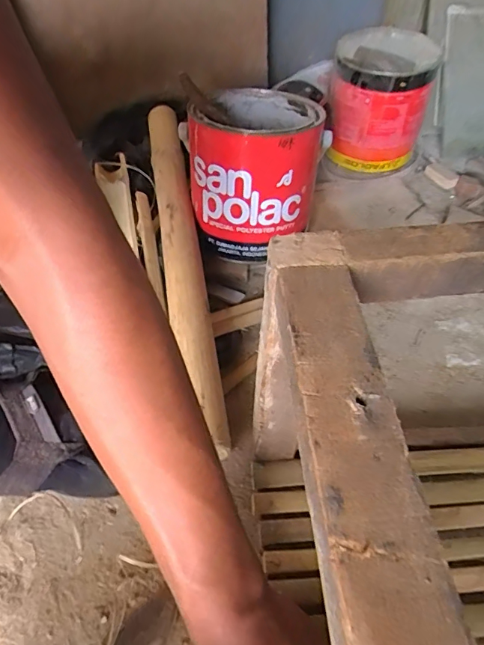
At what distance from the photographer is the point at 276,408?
0.31 metres

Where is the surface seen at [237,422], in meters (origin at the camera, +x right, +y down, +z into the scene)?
(-0.005, 0.099, 0.446)

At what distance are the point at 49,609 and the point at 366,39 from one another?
803 millimetres

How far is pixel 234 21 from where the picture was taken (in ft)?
2.29

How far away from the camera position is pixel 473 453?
0.39 m

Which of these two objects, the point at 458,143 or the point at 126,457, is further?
the point at 458,143

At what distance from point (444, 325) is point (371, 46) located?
0.45m

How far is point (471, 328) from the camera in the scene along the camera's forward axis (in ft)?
1.73

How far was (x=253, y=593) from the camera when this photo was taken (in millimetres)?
274

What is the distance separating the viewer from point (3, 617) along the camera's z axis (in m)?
0.35

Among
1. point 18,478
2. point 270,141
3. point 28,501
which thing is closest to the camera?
point 18,478

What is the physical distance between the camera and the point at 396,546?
0.415 ft

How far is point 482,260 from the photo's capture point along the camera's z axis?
0.21 metres

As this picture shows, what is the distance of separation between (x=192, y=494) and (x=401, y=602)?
0.506 feet

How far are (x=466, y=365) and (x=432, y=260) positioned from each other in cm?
33.0

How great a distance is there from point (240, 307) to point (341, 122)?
377 millimetres

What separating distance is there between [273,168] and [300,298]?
0.33 m

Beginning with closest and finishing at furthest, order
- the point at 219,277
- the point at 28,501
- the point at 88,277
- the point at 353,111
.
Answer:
the point at 88,277, the point at 28,501, the point at 219,277, the point at 353,111

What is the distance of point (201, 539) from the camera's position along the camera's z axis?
0.840 feet

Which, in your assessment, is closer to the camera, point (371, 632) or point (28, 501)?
point (371, 632)

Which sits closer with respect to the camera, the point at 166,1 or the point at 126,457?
the point at 126,457

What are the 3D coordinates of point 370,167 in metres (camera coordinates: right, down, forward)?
(0.209, -0.253, 0.734)

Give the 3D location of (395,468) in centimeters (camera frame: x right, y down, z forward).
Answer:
(4.8, 4.6, 14.2)
